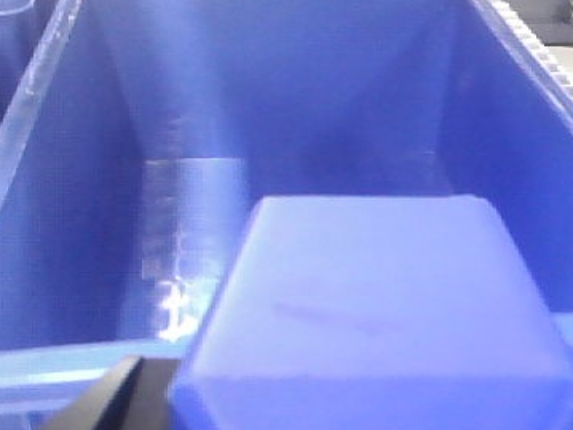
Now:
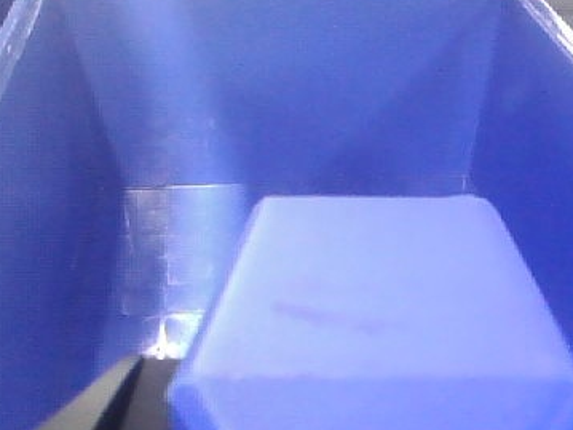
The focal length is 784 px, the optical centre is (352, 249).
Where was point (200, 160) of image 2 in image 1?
[208, 137]
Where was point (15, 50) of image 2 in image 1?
[59, 43]
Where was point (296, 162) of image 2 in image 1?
[288, 140]
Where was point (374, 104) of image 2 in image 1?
[353, 90]
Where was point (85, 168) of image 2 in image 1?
[112, 140]
